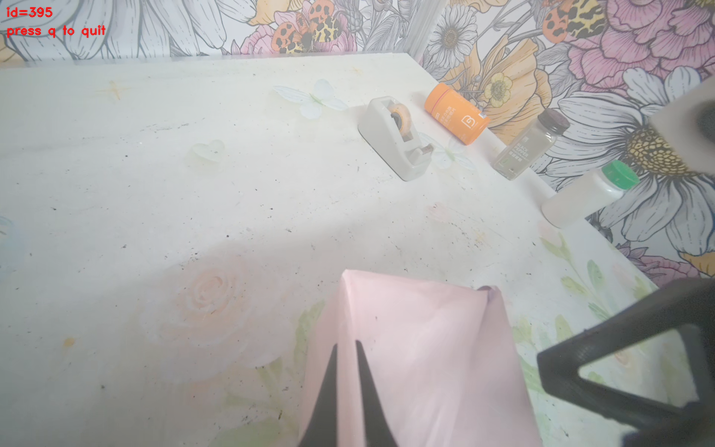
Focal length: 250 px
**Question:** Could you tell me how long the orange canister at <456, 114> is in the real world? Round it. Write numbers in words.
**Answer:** eleven centimetres

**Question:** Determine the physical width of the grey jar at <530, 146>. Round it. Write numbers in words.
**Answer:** five centimetres

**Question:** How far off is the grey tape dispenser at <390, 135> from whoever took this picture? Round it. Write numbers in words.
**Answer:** thirty-five centimetres

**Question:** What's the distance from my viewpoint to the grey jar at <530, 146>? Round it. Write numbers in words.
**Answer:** forty centimetres

